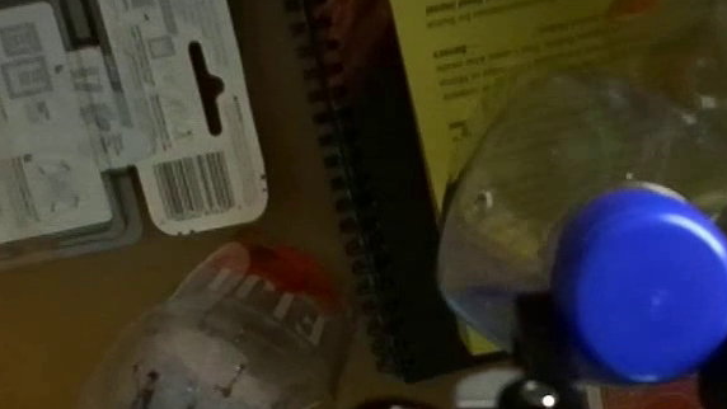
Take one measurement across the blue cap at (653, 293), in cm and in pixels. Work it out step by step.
Physical size ~ 3.1 cm
Edges: (608, 193), (689, 373)
Apparent size = sqrt((689 - 608)**2 + (373 - 193)**2) = 197 px
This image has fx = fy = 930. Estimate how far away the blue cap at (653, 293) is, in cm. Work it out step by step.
Depth = focal length * physical size / apparent size = 930 * 3.1 / 197 = 14.6 cm
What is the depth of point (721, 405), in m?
0.162
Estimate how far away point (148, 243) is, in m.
0.358
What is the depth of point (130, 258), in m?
0.360
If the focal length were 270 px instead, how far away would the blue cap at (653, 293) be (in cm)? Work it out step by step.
Depth = focal length * physical size / apparent size = 270 * 3.1 / 197 = 4.2 cm
